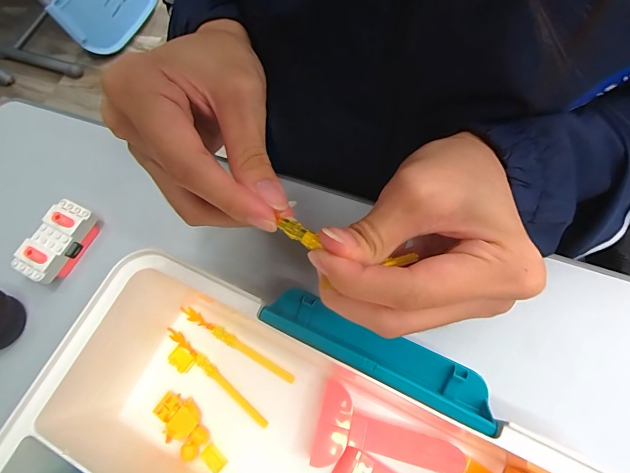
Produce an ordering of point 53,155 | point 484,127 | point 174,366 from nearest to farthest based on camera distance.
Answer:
point 484,127, point 174,366, point 53,155

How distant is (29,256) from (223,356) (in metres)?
0.162

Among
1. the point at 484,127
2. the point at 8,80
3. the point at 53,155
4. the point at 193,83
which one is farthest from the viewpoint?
the point at 8,80

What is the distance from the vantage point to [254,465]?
0.225 metres

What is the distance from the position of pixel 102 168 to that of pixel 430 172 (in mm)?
463

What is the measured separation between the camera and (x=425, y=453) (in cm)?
21.1

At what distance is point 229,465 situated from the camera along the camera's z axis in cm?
22.5

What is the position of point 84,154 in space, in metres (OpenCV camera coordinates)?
(-0.290, -0.104, 0.454)

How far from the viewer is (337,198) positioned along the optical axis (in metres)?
0.262

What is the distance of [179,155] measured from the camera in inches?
5.76

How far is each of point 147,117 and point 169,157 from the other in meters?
0.019

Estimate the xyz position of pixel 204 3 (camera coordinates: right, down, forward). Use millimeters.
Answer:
(-69, -145, 227)

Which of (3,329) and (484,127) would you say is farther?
(3,329)

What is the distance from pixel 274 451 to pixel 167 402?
7.6 cm

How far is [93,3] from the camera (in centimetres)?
109.0

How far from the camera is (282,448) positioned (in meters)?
0.228

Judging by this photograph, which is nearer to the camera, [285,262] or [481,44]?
[481,44]

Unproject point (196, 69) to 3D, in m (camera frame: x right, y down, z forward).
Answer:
(-0.052, -0.074, 0.160)

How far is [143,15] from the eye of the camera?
1231 millimetres

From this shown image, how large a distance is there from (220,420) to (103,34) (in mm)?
1325

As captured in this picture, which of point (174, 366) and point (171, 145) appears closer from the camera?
point (171, 145)

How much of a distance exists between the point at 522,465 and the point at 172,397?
21.7cm

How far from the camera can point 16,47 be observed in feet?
4.040
